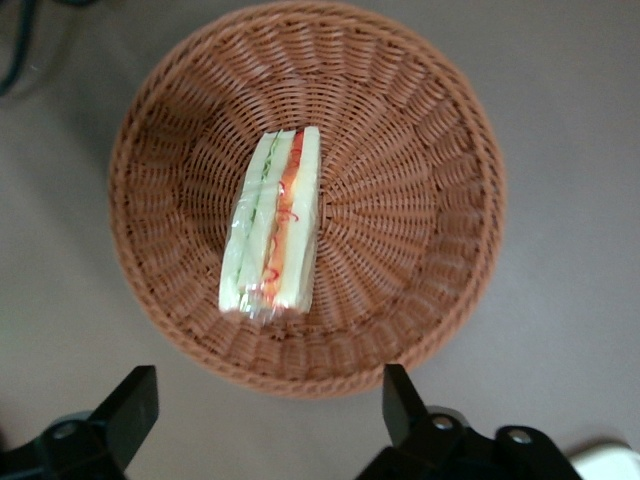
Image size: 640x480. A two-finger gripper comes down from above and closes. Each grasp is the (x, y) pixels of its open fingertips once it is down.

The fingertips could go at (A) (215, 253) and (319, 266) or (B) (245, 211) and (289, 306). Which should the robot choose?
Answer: A

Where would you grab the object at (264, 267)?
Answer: [[204, 232], [335, 265]]

